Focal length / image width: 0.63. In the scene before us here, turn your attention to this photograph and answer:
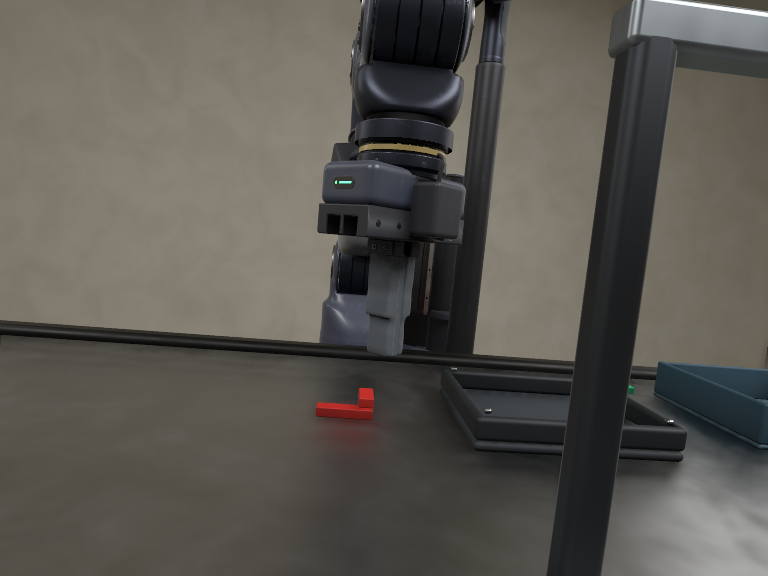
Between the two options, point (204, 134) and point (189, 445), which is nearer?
point (189, 445)

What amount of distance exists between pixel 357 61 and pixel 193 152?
395.2 centimetres

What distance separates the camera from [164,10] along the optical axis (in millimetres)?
3963

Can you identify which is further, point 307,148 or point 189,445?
point 307,148

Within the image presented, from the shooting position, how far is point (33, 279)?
13.463 ft

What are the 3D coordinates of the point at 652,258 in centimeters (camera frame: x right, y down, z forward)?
(248.1, -27.3, 452.3)

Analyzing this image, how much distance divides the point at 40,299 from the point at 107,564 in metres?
4.807

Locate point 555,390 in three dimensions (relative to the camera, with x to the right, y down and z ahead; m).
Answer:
(0.167, 0.100, 0.476)

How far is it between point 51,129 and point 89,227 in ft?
2.724

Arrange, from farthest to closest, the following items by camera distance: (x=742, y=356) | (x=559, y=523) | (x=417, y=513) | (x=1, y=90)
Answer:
(x=742, y=356) > (x=1, y=90) > (x=417, y=513) > (x=559, y=523)

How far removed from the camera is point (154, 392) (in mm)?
408

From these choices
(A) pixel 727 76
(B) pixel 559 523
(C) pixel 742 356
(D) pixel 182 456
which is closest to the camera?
(B) pixel 559 523

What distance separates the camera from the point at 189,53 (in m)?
4.013

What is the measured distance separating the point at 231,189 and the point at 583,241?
124.03 inches

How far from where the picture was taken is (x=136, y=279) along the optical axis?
4.171 m

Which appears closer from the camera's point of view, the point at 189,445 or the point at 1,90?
the point at 189,445

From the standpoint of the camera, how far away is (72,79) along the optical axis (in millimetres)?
3963

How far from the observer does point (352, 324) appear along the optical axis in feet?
2.841

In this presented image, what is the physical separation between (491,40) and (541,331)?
13.000ft

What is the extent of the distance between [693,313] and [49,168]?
229.34 inches

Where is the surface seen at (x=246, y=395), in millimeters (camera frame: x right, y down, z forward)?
(-118, 93, 421)

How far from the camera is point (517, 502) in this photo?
0.284m

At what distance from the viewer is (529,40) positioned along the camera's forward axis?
4222 mm
